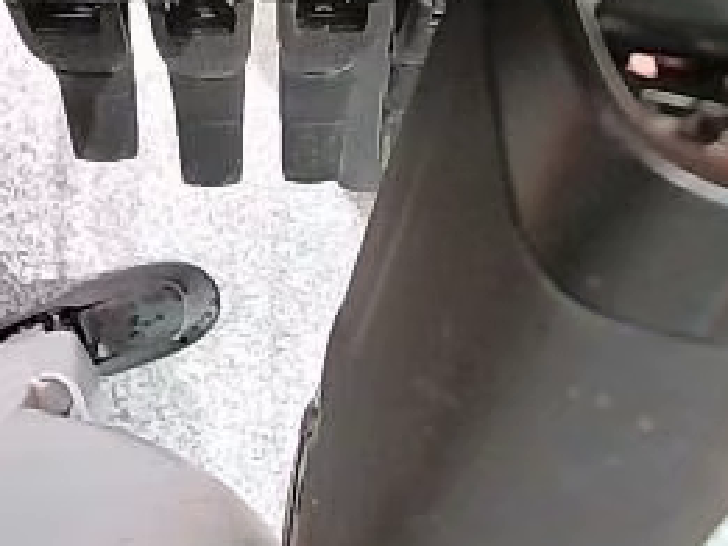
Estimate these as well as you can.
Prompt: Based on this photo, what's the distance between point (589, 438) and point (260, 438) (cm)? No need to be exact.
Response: 56 centimetres.

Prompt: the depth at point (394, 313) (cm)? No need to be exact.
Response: 7 centimetres.

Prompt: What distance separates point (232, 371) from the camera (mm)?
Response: 600 millimetres.

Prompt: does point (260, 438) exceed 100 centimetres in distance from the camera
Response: No.

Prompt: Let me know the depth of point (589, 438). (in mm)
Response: 64 millimetres.

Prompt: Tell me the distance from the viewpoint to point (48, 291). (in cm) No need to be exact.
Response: 56 centimetres.

